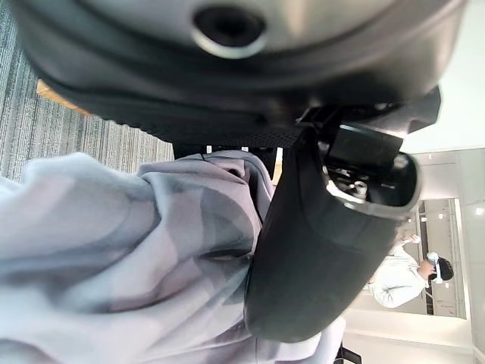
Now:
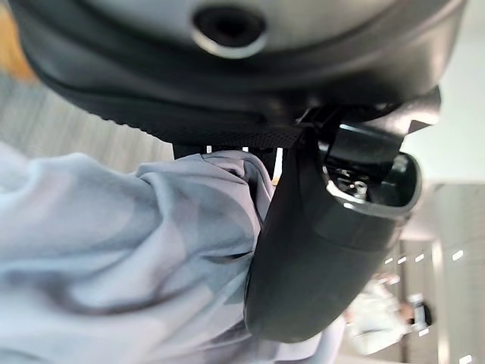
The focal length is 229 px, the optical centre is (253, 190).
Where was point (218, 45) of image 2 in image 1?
on the gripper
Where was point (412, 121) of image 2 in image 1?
on the gripper
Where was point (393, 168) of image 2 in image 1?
on the gripper
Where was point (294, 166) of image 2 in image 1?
on the gripper
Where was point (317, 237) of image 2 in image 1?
on the gripper
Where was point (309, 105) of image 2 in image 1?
on the gripper
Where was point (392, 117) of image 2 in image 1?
on the gripper
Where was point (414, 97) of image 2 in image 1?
on the gripper
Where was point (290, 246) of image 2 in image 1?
on the gripper
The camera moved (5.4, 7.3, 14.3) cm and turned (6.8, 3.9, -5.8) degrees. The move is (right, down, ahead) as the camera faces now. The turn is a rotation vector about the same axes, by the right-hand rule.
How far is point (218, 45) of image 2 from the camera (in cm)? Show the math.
Same point in image 1: it moves with the camera, so can't triangulate
Depth ≈ 4.5 cm
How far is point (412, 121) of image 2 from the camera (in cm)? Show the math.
Same point in image 1: it moves with the camera, so can't triangulate
Depth ≈ 6.8 cm
